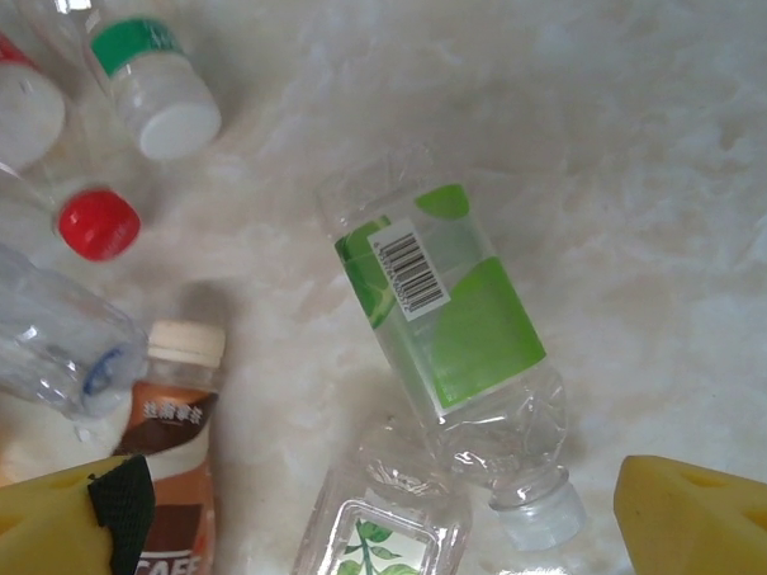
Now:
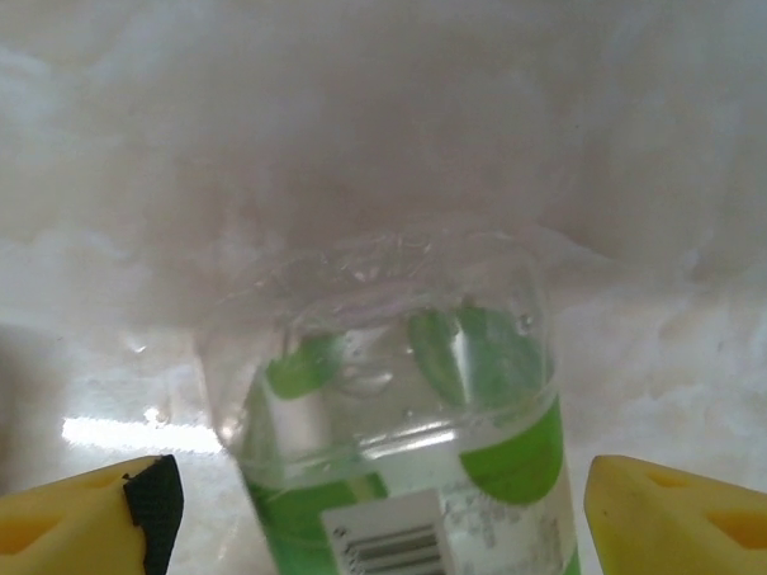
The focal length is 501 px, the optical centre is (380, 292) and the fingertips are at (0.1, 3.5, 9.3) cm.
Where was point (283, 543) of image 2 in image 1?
[355, 262]
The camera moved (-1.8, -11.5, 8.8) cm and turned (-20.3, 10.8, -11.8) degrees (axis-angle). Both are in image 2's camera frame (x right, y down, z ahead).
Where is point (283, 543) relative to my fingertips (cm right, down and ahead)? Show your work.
Match in image 1: (355, 262)
Lens distortion: small
Without the rotation = (355, 262) rotated by (20.3, -10.8, 11.8) degrees = (279, 53)
Disparity in y = 53 - 543 = -490 px
Pixels from centre = 53 - 292 = -239 px
Depth = (focal length * move down - pixels from centre * move ahead) / disparity = (501 * (-11.5) - (-239) * 8.8) / (-490) = (-5761.5 - (-2103.2)) / (-490) = -3658.3 / (-490) = 7.5 cm
Right of the camera = (x - centre x) * depth / focal length = (283 - 380) * 7.5 / 501 = -1.5 cm
Down from the camera = (y - centre y) * depth / focal length = (543 - 292) * 7.5 / 501 = 3.8 cm
Offset = (right, down, depth) - fingertips = (-1.5, 3.8, 7.5) - (0.1, 3.5, 9.3) = (-1.6, 0.3, -1.8) cm
Between the fingers? yes
